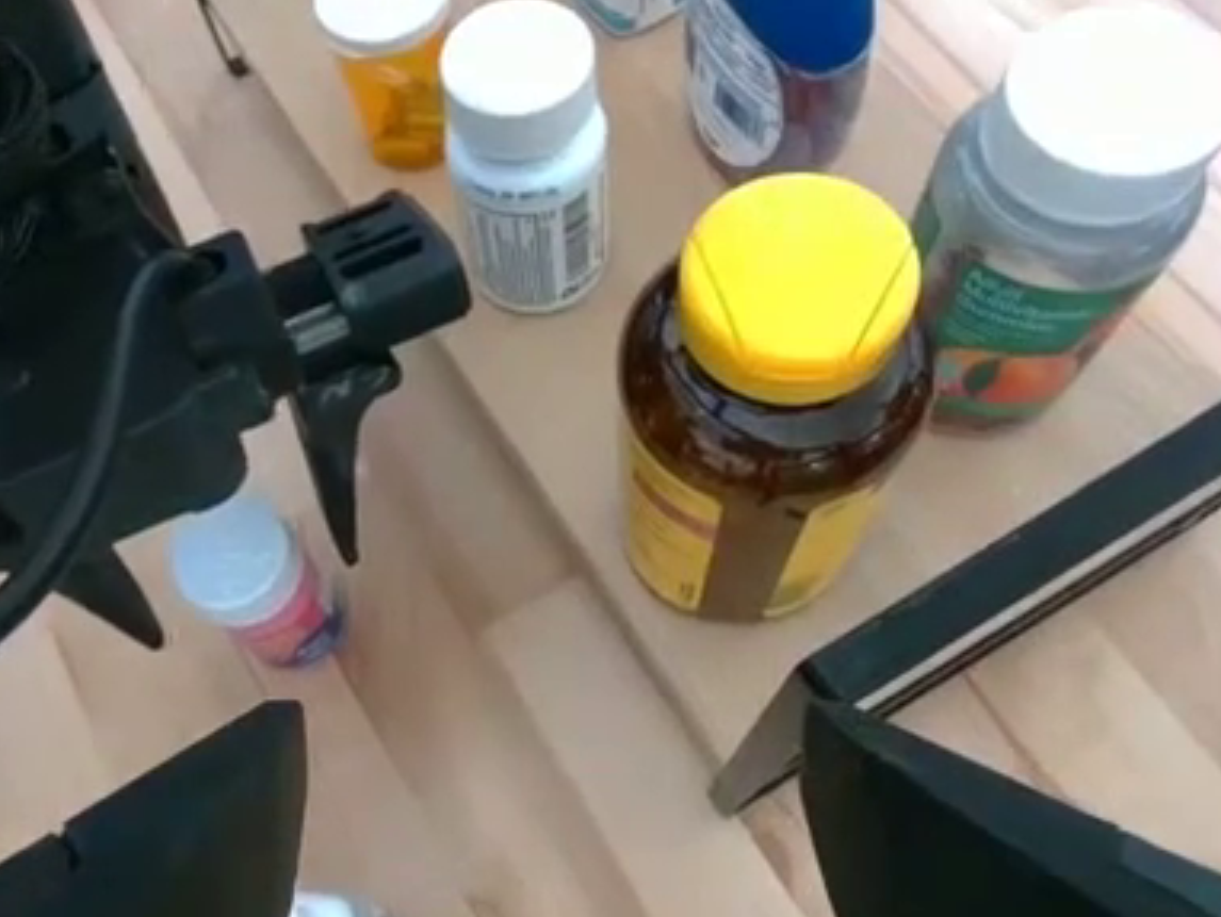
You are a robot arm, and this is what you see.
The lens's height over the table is thirty-six centimetres.
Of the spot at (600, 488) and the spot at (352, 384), the spot at (600, 488) is lower.
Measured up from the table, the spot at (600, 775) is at zero centimetres.
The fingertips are twenty-five centimetres off the table.
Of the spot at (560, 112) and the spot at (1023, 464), the spot at (1023, 464) is lower.
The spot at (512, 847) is zero centimetres above the table.
